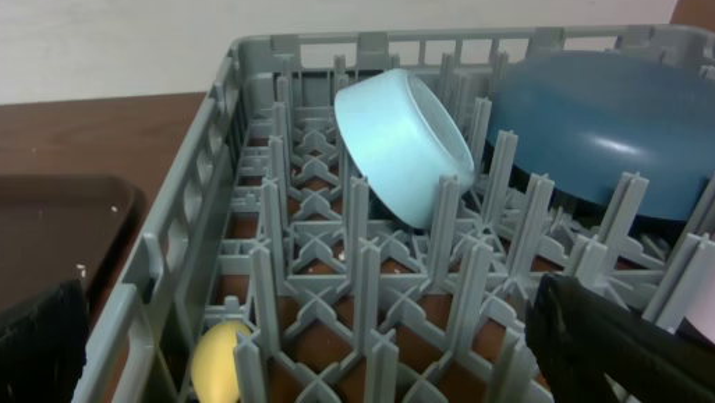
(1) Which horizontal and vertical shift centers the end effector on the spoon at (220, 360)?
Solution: 42 millimetres to the left / 125 millimetres down
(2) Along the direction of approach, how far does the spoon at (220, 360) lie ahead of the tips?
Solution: about 95 millimetres
